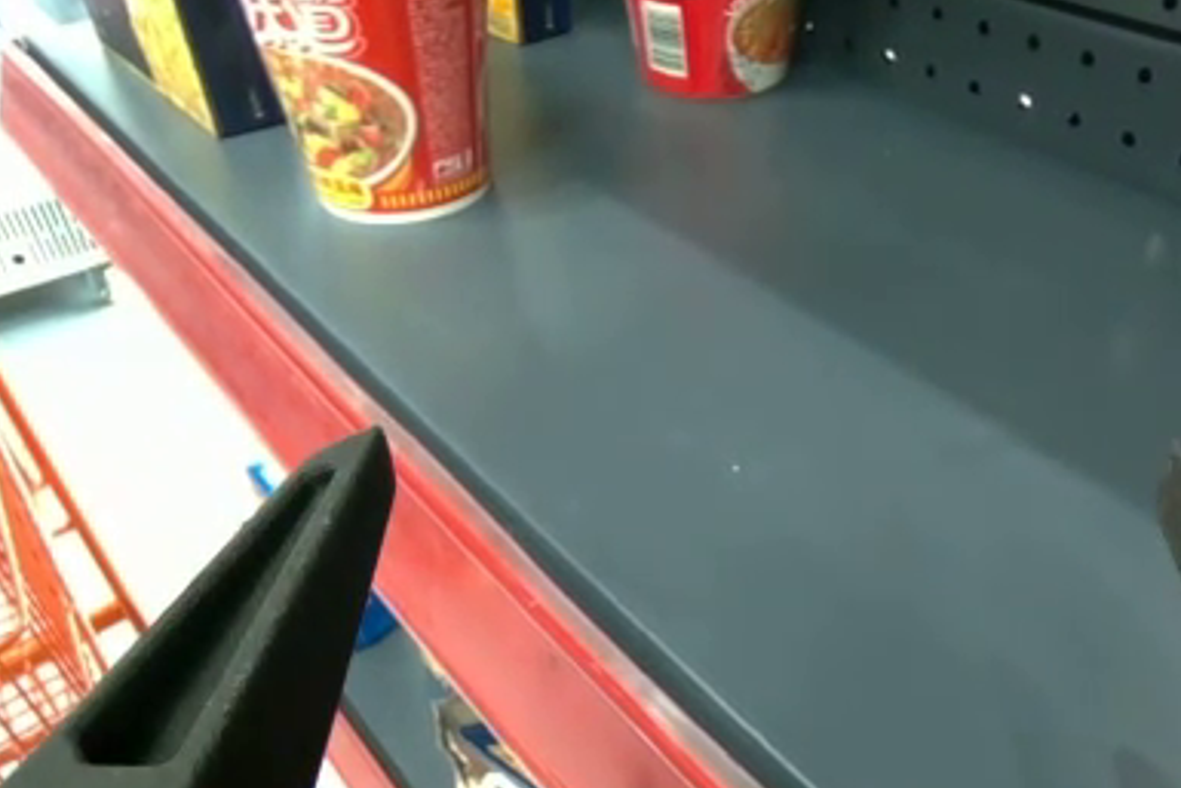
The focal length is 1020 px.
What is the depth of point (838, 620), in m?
0.245
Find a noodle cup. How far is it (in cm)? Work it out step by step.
Position in the image: (363, 16)
Opposite edges: (274, 84), (483, 84)
Apparent size = 483 - 274 = 209 px
Physical size: about 7.0 cm
Depth = focal length * physical size / apparent size = 1020 * 7.0 / 209 = 34.2 cm
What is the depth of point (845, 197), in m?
0.399
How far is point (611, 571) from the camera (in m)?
0.256
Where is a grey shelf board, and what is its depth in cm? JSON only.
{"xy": [808, 354], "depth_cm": 32.4}
